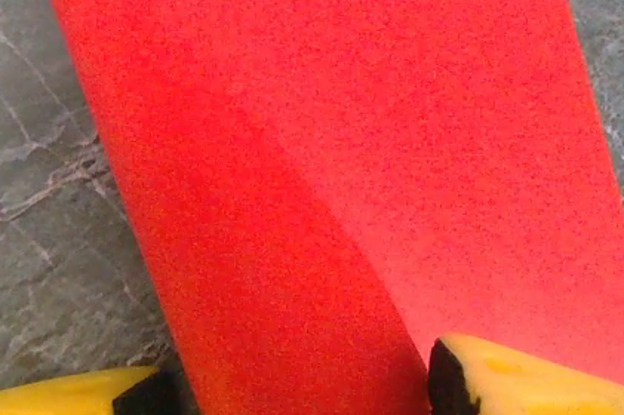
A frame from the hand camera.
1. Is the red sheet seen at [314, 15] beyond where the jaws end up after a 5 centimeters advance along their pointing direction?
No.
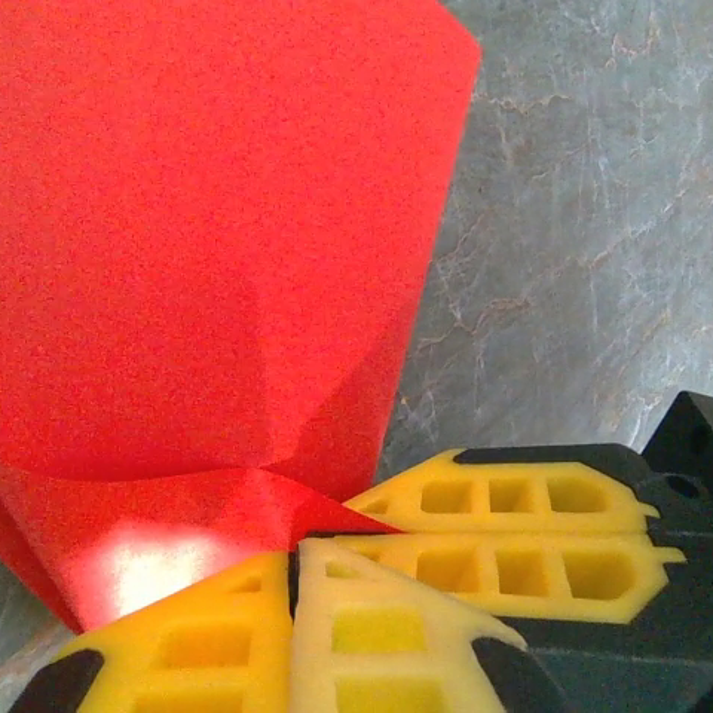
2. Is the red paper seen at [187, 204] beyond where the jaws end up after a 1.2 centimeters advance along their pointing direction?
Yes.
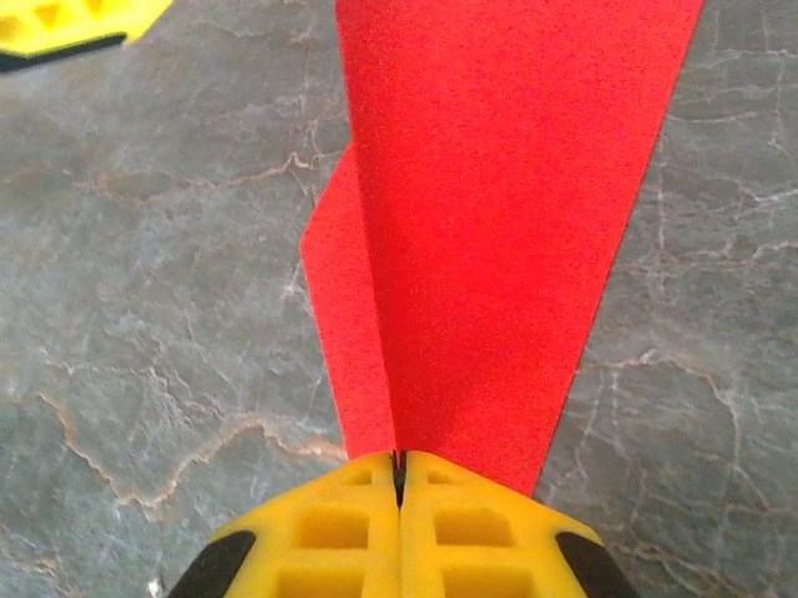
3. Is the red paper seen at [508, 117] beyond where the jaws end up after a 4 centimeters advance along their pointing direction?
Yes.
